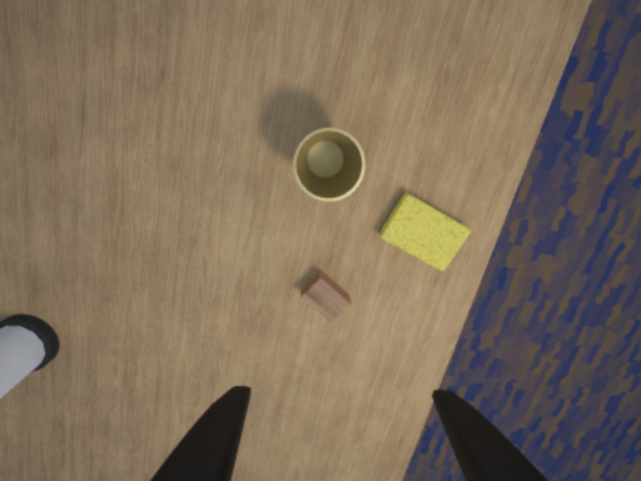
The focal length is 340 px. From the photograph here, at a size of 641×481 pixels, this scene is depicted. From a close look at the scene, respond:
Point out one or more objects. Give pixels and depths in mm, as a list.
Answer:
- block (326, 296): 476 mm
- cup (328, 164): 448 mm
- sponge (423, 232): 458 mm

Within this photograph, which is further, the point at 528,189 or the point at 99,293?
the point at 528,189

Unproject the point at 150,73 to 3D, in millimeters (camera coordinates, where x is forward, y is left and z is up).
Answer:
(413, 207, 204)

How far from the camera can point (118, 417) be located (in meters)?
0.566

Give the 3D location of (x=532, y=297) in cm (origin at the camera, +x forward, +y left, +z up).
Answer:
(125.9, -79.0, -21.2)

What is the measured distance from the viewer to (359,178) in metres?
0.362

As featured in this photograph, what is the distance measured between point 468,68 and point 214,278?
0.441 metres

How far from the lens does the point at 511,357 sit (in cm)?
133.7

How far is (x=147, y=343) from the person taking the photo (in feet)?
1.723

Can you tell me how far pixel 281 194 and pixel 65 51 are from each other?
0.304 meters

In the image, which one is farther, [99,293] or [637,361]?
[637,361]

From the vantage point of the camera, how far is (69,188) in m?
0.451

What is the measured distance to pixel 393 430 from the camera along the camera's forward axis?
0.591m

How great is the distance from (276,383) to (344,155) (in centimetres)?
37.9

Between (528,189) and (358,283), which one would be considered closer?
(358,283)

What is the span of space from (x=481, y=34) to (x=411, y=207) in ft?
0.731

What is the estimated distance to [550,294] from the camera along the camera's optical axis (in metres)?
1.258

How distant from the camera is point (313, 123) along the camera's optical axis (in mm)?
436
